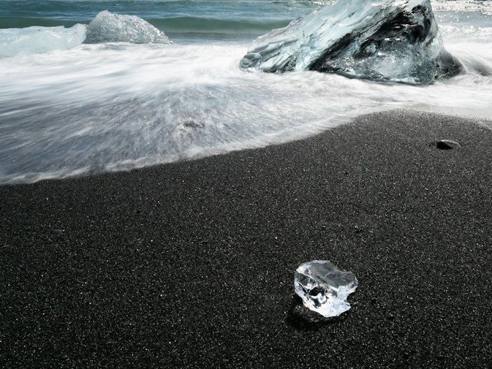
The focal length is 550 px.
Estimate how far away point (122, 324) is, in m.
1.441
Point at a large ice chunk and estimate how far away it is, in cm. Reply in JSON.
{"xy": [360, 39], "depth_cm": 429.5}
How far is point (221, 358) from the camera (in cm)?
135.9
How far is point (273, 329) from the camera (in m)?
1.430
